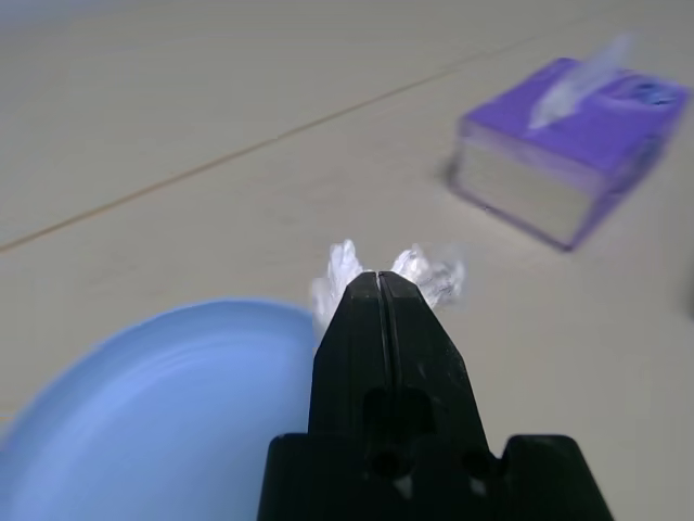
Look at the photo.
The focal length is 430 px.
Determine the distance from the surface at (657, 478) to the surface at (100, 458). -> 24.9 centimeters.
Determine the distance from the surface at (52, 472) to the surface at (630, 124). -> 35.4 centimeters.
Determine the distance from the surface at (594, 125) to the surface at (110, 163). -> 39.1 centimeters.
The surface at (630, 124) vs the surface at (52, 472), which is nearer the lens? -> The surface at (52, 472).
Is the distance from the camera to the surface at (594, 125) smaller than the distance from the camera to the surface at (100, 458)? -> No.
